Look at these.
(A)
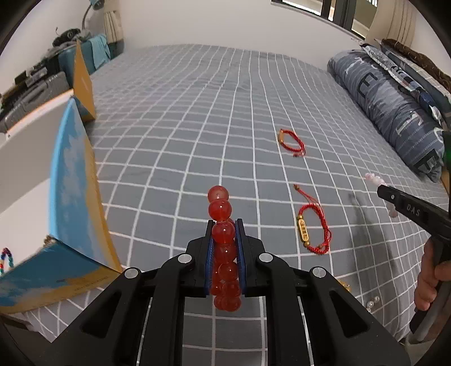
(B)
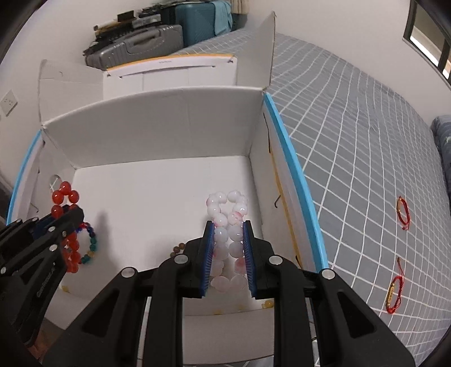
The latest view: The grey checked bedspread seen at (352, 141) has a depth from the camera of 34.5 cm.
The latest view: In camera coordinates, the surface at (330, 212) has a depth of 23.2 cm.
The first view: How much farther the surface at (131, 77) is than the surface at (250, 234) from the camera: 35.0 cm.
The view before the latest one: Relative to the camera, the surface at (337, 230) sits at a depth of 20.4 cm.
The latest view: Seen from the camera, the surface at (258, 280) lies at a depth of 6.6 cm.
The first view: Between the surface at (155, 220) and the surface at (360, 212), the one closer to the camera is the surface at (155, 220).
